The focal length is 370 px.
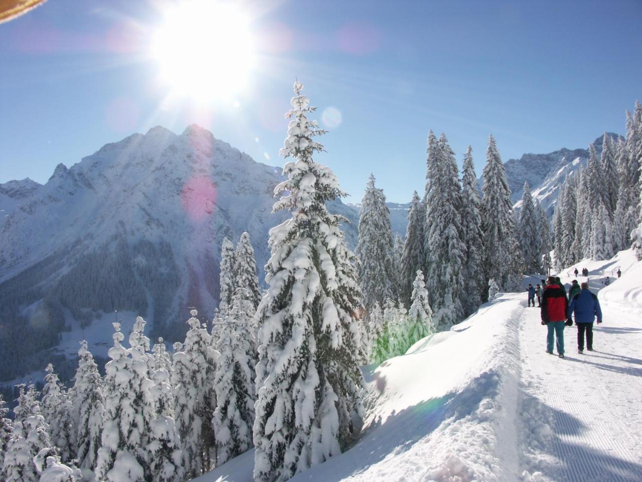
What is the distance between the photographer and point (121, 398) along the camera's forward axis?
17.8 metres

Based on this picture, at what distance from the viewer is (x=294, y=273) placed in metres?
12.0

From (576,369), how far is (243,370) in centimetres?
1767

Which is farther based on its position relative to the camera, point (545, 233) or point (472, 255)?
point (545, 233)

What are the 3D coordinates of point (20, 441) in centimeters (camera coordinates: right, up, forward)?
(-1491, -995, 1853)

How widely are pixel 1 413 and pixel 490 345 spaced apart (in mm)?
28830

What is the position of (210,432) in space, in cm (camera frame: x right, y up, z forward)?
(-737, -1272, 2488)

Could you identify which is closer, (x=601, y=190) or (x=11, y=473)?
(x=11, y=473)

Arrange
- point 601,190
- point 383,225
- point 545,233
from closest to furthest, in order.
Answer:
point 383,225
point 601,190
point 545,233

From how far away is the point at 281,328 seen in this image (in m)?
12.1

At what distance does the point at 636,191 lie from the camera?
162 ft

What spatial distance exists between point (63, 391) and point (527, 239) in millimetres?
67945

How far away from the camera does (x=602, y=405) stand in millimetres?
6379

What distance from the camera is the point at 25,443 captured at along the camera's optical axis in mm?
18578

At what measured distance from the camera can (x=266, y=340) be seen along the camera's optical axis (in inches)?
480

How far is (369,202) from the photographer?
3681cm

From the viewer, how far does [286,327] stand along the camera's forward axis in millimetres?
12430

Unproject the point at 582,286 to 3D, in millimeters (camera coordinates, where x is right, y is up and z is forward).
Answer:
(7370, -1279, 10516)

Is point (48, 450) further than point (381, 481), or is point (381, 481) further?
point (48, 450)

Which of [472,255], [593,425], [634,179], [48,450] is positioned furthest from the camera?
[634,179]

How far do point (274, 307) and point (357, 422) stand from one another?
4.93 meters

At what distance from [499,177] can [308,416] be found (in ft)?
106

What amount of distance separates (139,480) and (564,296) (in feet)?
64.6
